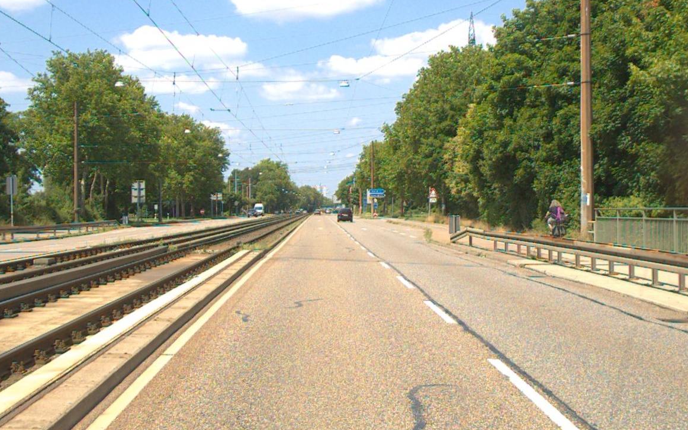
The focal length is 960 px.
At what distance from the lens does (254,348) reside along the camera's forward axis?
33.0 ft

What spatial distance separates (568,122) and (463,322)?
95.9 feet

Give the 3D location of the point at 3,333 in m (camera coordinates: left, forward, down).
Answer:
(4.02, 11.25, 1.34)

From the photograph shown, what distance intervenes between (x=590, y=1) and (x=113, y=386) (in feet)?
133

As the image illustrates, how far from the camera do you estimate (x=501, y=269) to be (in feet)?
75.0

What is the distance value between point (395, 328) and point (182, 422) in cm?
536

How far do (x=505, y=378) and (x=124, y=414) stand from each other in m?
3.40

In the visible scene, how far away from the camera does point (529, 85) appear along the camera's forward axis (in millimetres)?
50170

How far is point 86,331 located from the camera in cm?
1101

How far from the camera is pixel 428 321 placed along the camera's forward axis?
12.5 metres

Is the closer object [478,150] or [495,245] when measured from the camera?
[495,245]

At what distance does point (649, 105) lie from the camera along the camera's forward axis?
105ft

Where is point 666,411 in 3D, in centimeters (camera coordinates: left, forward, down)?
(-243, 724, 141)

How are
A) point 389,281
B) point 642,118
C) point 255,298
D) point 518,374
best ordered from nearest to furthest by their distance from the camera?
point 518,374 < point 255,298 < point 389,281 < point 642,118

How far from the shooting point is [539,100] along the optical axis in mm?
45175

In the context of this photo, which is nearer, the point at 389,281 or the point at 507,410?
the point at 507,410

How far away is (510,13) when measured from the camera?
53.7 metres

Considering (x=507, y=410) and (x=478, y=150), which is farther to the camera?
(x=478, y=150)

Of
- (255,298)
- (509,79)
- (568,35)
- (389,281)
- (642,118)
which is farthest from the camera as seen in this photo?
(509,79)

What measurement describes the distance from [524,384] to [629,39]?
1054 inches

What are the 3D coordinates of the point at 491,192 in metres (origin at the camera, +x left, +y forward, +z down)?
(-8.83, 57.32, -1.29)

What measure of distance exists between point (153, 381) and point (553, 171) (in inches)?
1357

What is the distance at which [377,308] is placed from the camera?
14.0m
